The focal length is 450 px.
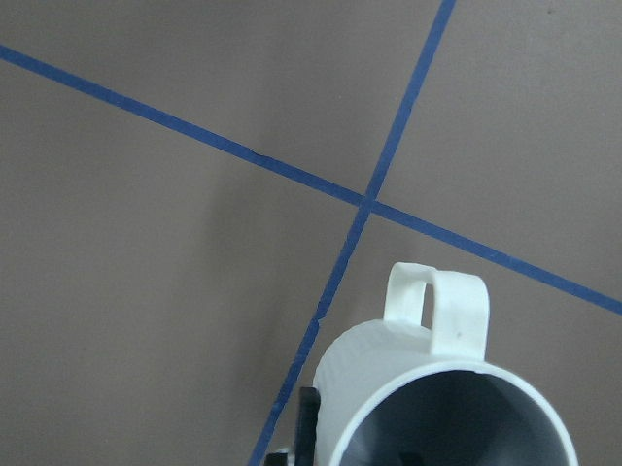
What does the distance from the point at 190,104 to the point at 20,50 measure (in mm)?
138

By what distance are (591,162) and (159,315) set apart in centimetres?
36.4

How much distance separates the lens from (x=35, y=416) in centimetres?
38.0

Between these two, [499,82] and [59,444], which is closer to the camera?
[499,82]

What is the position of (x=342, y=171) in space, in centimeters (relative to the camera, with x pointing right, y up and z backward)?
(2.4, 5.1, -35.5)

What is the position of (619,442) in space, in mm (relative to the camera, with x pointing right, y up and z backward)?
(258, -173, -376)

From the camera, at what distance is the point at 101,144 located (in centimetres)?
35.5

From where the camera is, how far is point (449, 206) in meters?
0.357

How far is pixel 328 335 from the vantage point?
369 millimetres

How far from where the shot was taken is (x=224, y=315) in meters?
0.369

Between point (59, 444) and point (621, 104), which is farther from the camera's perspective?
point (59, 444)

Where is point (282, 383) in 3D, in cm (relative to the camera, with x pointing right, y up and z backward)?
(-2.4, -12.3, -37.4)

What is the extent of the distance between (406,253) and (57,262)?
28.2cm

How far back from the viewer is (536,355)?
36.9 centimetres

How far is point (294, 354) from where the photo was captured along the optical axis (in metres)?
0.372

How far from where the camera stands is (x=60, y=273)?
14.44 inches

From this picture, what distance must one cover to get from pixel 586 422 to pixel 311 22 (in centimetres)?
39.3

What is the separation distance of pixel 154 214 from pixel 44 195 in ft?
0.292

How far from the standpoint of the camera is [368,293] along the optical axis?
365 mm

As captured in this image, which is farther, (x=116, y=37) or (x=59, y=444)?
(x=59, y=444)

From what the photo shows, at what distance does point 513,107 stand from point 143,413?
1.272 ft
